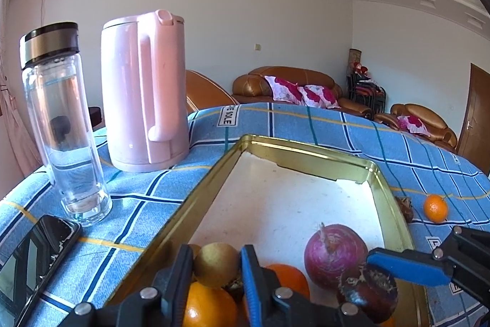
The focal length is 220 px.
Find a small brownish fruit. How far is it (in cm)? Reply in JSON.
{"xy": [216, 262], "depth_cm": 11.0}
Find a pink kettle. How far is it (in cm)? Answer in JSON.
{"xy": [144, 95], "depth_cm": 23.9}
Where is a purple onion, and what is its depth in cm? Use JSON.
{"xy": [335, 256], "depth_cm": 12.5}
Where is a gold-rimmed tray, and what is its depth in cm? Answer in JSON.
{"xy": [207, 180], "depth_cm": 20.6}
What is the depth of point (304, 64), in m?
2.774
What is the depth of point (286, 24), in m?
2.287
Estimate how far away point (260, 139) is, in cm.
29.4
